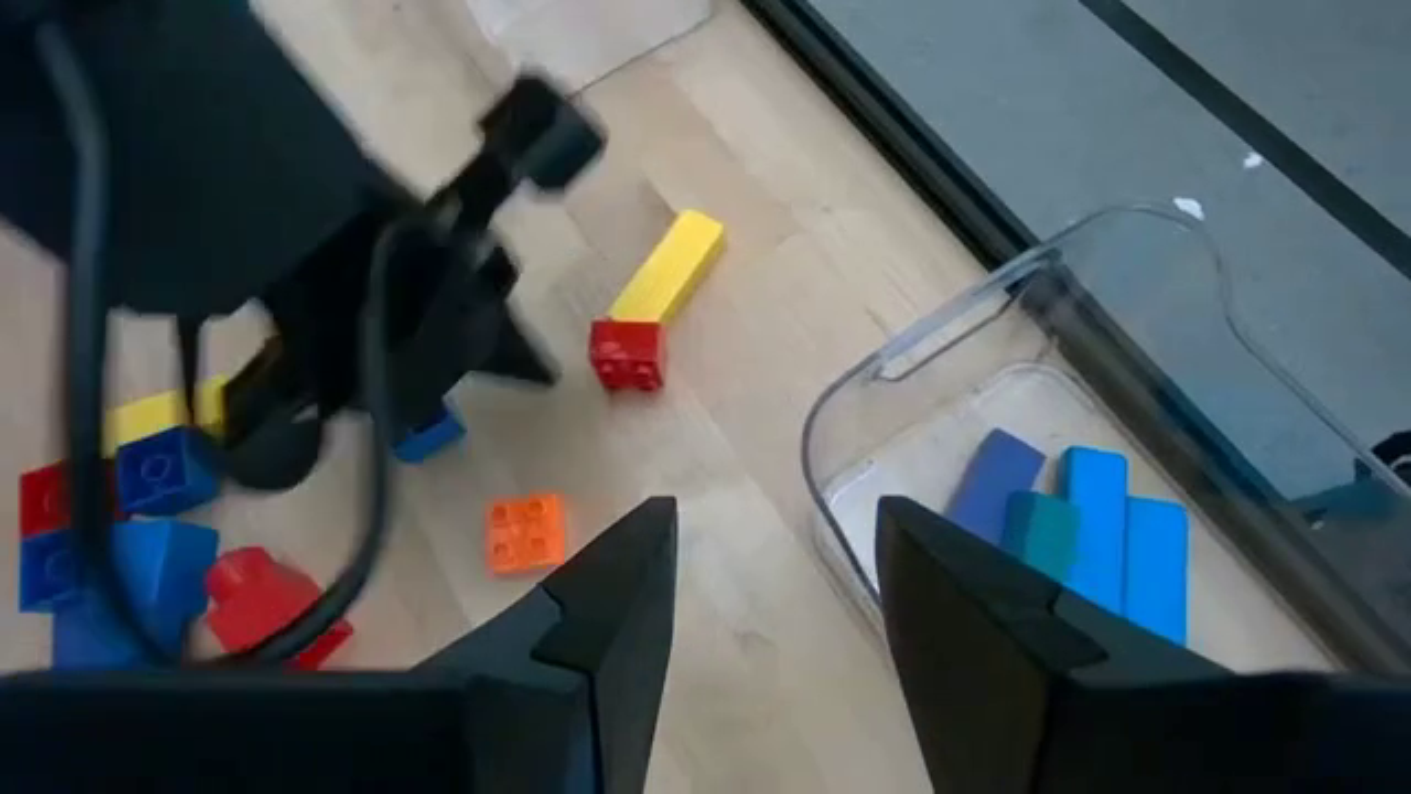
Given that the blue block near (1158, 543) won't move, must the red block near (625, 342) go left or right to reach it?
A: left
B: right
B: right
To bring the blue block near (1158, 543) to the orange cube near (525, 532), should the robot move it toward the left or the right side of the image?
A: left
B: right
A: left
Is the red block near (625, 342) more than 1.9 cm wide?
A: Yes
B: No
A: Yes
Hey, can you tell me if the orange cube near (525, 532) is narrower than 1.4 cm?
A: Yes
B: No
B: No
